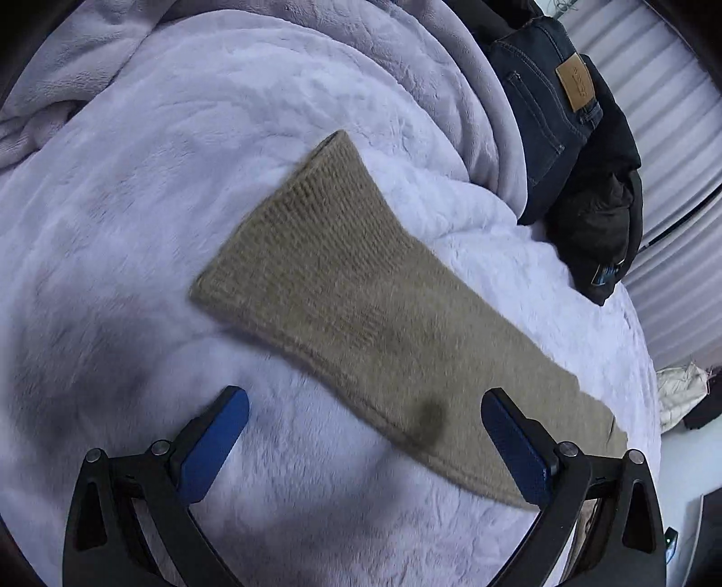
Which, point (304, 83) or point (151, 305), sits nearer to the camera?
point (151, 305)

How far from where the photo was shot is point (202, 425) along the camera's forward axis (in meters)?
0.071

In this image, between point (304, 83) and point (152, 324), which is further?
point (304, 83)

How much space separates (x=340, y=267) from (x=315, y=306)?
2.2cm

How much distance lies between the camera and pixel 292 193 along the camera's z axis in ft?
0.336

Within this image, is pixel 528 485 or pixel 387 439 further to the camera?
pixel 387 439

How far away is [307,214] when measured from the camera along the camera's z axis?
0.360 ft

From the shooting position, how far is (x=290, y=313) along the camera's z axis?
0.106 m

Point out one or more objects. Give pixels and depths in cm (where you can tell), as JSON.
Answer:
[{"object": "tan knit sleeve", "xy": [343, 289], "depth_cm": 12.4}, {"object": "folded dark jeans", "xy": [548, 104], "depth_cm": 23.0}, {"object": "lavender fleece blanket", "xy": [136, 217], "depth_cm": 7.0}, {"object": "black garment", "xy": [600, 226]}]

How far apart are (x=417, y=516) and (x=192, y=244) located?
141mm

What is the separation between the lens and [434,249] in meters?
0.173

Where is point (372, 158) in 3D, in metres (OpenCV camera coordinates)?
(0.005, -0.082, 0.137)

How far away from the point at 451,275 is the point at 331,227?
87 millimetres

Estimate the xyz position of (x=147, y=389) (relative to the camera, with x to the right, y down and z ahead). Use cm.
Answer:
(-7.4, 2.8, 7.2)

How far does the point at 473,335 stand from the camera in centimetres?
15.7

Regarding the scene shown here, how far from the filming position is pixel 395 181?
0.490 ft

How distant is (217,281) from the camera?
0.289 feet

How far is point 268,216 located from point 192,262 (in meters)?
0.034
